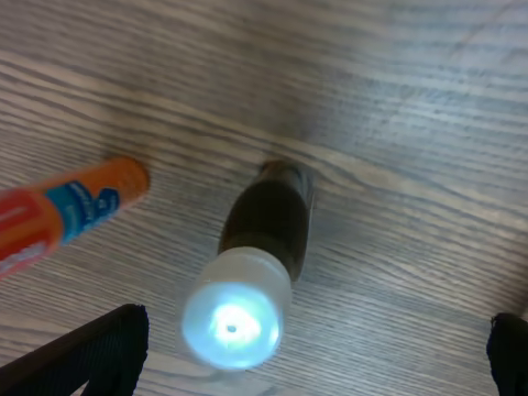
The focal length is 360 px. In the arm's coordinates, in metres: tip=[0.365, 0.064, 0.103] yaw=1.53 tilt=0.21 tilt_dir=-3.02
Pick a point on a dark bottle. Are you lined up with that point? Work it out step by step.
Dark bottle: pixel (261, 264)
Going straight down, the gripper lands at: (322, 209)
Gap right in the image ≈ -0.016 m
Gap up in the image ≈ 0.012 m (measured in the arm's xy plane; from this camera angle, the point appears below the landing spot)
Image right, in the arm's axes = (cos(yaw), sin(yaw)) = (cos(1.53), sin(1.53)) = (0.041, 0.999)
Image up, in the arm's axes = (-sin(yaw), cos(yaw)) = (-0.999, 0.041)
Move = gap right * image right + gap up * image up = -0.016 * (0.041, 0.999) + 0.012 * (-0.999, 0.041) = (-0.013, -0.015) m
New position = tip + move = (0.365, 0.064) + (-0.013, -0.015) = (0.352, 0.049) m
Length of the move = sqrt((-0.013)^2 + (-0.015)^2) = 0.01985 m
Lined up (within 0.02 m)? 0.01985 < 0.02, so yes
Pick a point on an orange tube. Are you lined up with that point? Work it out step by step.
Orange tube: pixel (45, 215)
Going straight down, the gripper lands at: (322, 209)
Gap right in the image ≈ -0.100 m
Gap up in the image ≈ 0.018 m
Image right, in the arm's axes = (cos(yaw), sin(yaw)) = (cos(1.53), sin(1.53)) = (0.041, 0.999)
Image up, in the arm's axes = (-sin(yaw), cos(yaw)) = (-0.999, 0.041)
Move = gap right * image right + gap up * image up = -0.100 * (0.041, 0.999) + 0.018 * (-0.999, 0.041) = (-0.022, -0.099) m
New position = tip + move = (0.365, 0.064) + (-0.022, -0.099) = (0.343, -0.035) m
Length of the move = sqrt((-0.022)^2 + (-0.099)^2) = 0.101 m
Lined up (within 0.02 m)? 0.101 >= 0.02, so no
